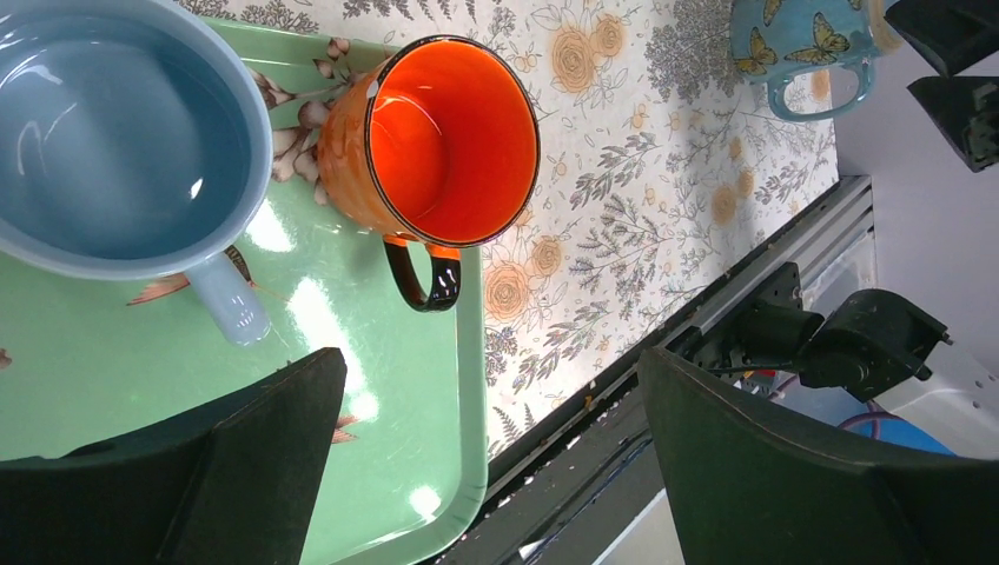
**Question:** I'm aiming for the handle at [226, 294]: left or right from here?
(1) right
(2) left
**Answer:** (2)

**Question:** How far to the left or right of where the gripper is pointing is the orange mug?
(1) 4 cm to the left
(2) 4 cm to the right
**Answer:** (1)

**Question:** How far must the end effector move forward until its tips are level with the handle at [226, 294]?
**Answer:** 3 cm

